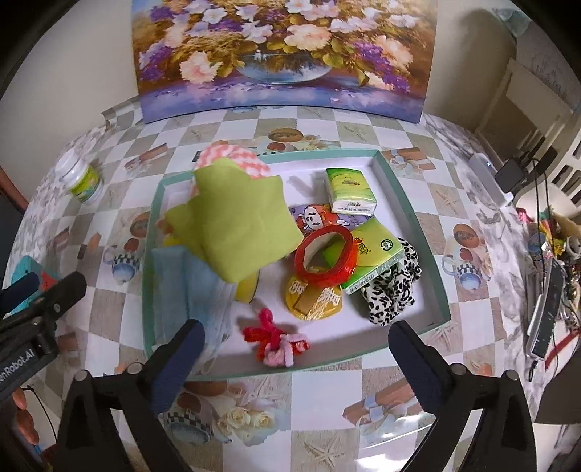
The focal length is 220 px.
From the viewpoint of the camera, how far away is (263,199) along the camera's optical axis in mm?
161

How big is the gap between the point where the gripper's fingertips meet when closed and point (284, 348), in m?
0.056

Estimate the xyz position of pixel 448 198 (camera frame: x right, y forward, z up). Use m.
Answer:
(0.238, 0.276, 0.089)

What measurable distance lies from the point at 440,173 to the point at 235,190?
0.337 metres

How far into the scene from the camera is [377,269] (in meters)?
0.182

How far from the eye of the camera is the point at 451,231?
252 millimetres

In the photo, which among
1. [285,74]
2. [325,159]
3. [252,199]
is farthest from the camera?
[285,74]

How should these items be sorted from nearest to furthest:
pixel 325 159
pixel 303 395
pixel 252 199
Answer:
pixel 252 199 → pixel 303 395 → pixel 325 159

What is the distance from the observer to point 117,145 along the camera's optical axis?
0.327 m

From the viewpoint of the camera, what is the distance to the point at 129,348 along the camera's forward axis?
184 millimetres

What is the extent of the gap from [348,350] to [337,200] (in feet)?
0.479

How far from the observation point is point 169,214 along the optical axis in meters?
0.159

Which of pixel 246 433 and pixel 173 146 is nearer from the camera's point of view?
pixel 246 433

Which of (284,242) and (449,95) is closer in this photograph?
(284,242)

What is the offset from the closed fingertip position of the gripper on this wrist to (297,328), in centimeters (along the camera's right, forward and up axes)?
(0.2, 7.2, -3.1)

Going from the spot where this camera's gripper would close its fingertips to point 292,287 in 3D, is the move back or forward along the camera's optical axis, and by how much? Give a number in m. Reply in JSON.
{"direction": "forward", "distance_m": 0.071}

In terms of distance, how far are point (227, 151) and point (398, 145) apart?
274 millimetres

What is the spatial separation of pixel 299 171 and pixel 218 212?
0.170 m

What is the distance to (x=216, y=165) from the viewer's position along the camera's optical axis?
0.445 ft

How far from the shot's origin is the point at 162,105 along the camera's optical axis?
32.4 cm

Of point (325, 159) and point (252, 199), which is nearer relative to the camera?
point (252, 199)

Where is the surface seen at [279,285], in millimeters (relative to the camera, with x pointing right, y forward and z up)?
(-15, 216, -29)

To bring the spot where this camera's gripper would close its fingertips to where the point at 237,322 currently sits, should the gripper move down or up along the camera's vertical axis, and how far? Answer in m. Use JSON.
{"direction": "down", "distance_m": 0.027}

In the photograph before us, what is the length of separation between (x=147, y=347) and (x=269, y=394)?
0.122m

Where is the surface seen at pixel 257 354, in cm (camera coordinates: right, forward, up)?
(-3.4, 19.0, -9.1)

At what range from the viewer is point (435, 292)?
0.656ft

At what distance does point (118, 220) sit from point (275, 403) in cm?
31.5
